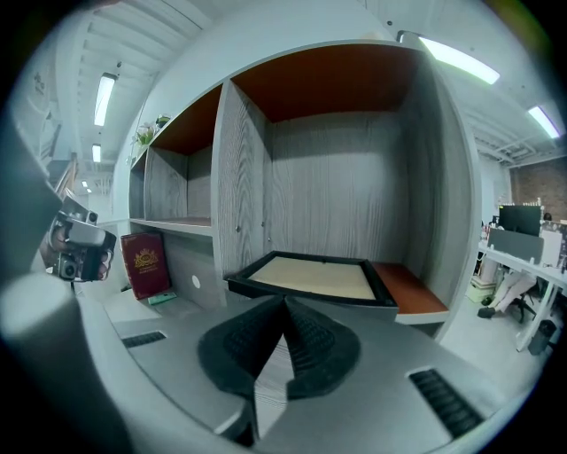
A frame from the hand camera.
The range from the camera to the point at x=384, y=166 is 17 cm.
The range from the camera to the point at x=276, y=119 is 22 cm.
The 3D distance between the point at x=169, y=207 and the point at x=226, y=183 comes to 32 cm.
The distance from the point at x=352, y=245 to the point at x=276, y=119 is 27 cm.
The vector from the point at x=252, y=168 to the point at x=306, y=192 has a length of 10 cm.
